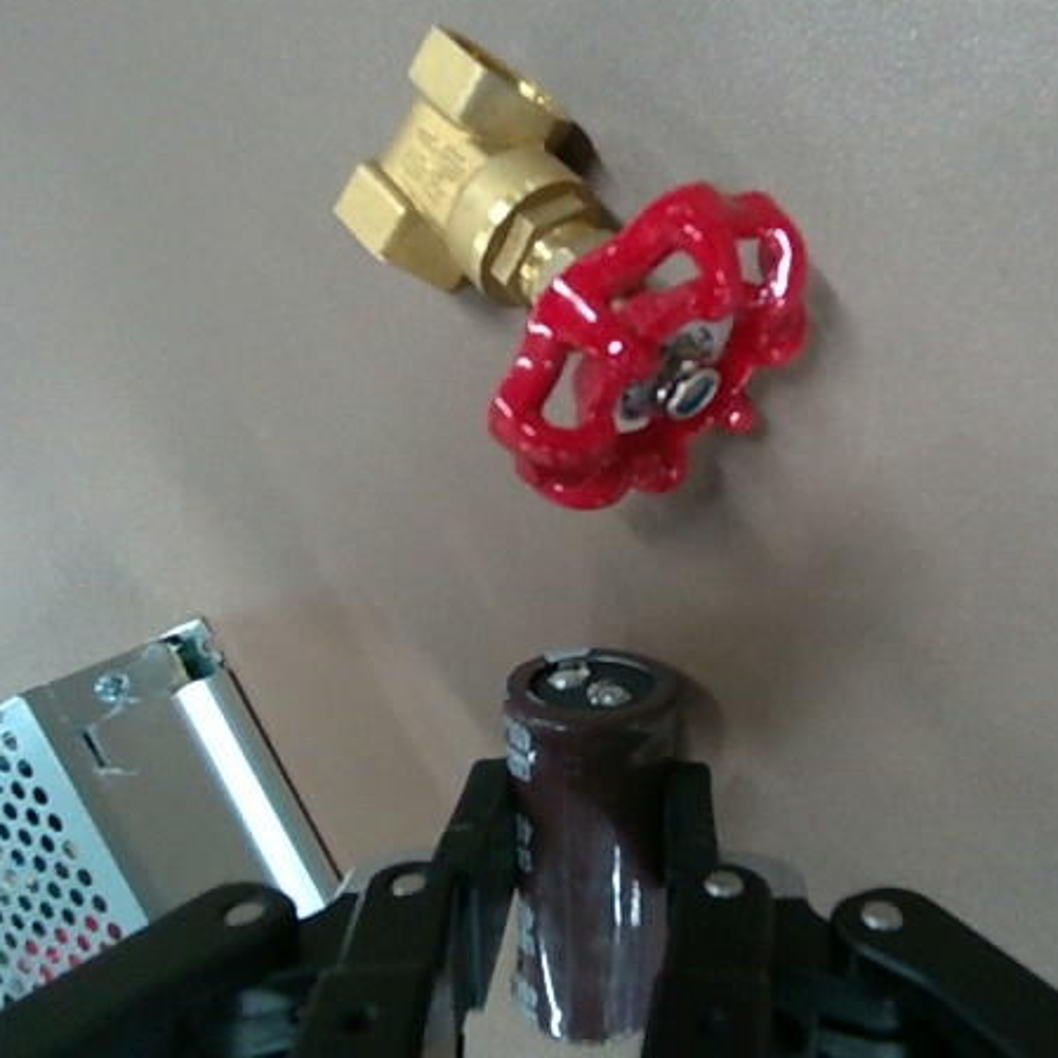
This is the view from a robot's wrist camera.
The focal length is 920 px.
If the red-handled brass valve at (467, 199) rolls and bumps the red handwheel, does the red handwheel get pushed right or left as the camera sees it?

Right

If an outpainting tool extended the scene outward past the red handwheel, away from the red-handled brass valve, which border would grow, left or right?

Right

